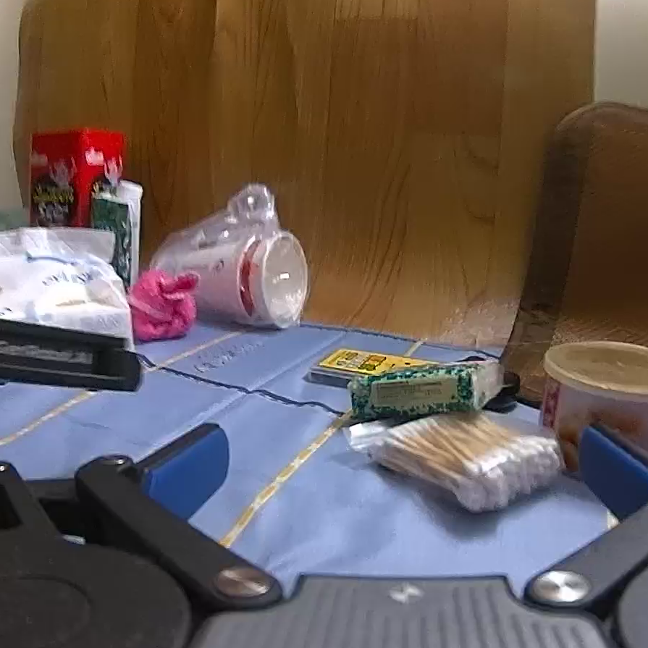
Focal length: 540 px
What's the actual width across the green packet @ (442, 388)?

I'd say 3 cm.

Need the green packet @ (442, 388)'s length.

Around 9 cm, longest side.

Report the depth value at the green packet @ (442, 388).

Estimated at 29 cm.

